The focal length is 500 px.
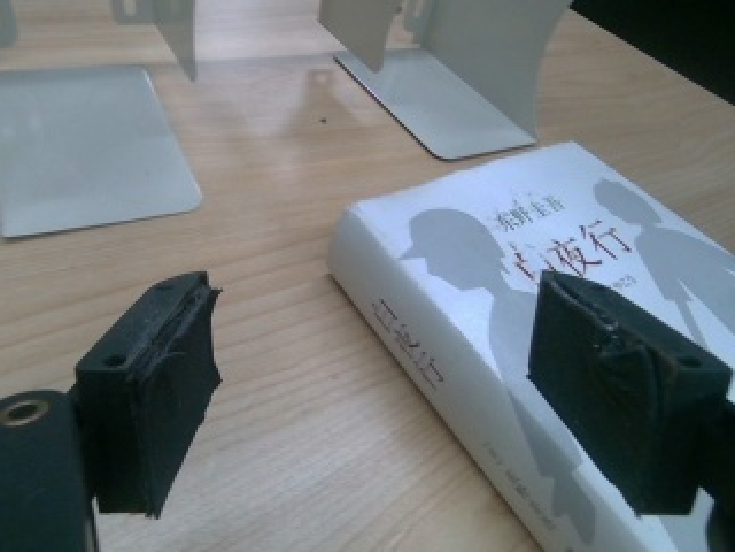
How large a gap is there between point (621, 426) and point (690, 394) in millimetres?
13

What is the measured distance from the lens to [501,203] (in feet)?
0.708

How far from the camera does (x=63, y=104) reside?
24.9 centimetres

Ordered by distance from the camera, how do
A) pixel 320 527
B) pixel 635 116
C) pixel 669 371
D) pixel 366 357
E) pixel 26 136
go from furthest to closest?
pixel 635 116, pixel 26 136, pixel 366 357, pixel 320 527, pixel 669 371

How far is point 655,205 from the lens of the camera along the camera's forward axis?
9.67 inches

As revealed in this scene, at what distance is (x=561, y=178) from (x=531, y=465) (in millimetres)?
140

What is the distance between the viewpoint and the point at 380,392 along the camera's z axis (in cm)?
19.0

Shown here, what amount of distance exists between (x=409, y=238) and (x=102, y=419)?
0.138 m

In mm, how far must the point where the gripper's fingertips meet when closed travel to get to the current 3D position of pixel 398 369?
92

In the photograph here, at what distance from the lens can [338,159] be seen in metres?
0.279

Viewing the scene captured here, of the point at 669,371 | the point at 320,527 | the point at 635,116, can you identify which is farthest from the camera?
the point at 635,116

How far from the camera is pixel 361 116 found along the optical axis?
0.316 metres

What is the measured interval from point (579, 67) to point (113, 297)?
439 mm

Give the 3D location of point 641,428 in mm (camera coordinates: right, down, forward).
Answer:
(39, 22, 75)

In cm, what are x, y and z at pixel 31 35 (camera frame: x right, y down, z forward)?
(-20.8, -14.9, 28.8)

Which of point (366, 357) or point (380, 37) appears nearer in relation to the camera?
point (366, 357)

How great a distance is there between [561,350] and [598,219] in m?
0.149

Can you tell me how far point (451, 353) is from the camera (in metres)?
0.168

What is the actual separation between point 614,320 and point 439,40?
1.156 feet

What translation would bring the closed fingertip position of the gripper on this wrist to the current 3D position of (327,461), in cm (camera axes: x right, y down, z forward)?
(-1.2, 5.5, 5.3)

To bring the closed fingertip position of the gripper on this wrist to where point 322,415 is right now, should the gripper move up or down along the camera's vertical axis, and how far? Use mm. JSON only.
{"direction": "down", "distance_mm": 42}

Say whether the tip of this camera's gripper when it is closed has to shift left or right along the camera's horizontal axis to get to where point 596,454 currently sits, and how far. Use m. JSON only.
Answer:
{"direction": "right", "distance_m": 0.039}

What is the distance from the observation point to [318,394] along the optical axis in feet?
0.598

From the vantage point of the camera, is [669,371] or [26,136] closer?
[669,371]

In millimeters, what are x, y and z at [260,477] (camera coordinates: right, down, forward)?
(-35, 65, 158)

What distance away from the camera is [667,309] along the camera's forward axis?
19.7 centimetres
